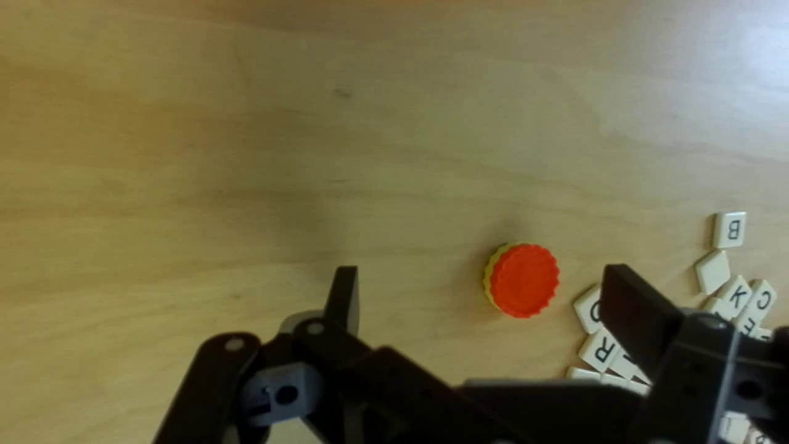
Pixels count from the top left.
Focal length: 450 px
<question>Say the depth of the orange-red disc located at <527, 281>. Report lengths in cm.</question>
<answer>roughly 19.0 centimeters</answer>
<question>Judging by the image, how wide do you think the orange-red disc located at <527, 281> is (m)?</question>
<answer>roughly 0.034 meters</answer>
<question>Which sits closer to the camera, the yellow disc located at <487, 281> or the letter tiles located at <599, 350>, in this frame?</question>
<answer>the yellow disc</answer>
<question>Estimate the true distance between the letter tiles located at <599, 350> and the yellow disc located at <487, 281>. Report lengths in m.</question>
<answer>roughly 0.078 meters</answer>
